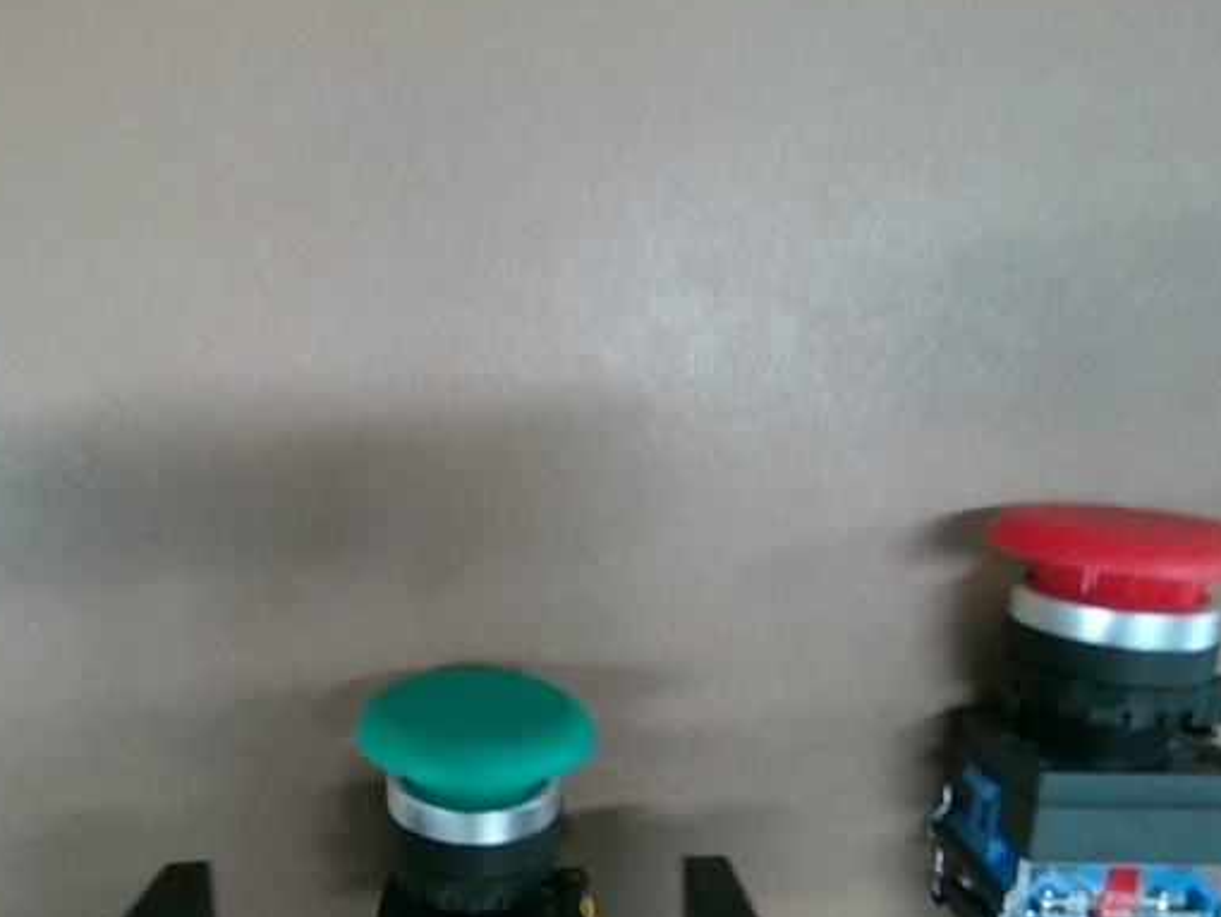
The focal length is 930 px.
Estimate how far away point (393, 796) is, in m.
0.147
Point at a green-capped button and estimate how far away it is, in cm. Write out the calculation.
Pixel: (472, 736)
Edge pixels: (355, 738), (592, 738)
Span in the image = 592 - 355 = 237 px
Actual span: about 3.7 cm
Depth = focal length * actual span / span in the image = 930 * 3.7 / 237 = 14.5 cm
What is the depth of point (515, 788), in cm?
14.1
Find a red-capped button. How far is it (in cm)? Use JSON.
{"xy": [1102, 556], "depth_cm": 13.5}
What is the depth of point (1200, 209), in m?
0.153
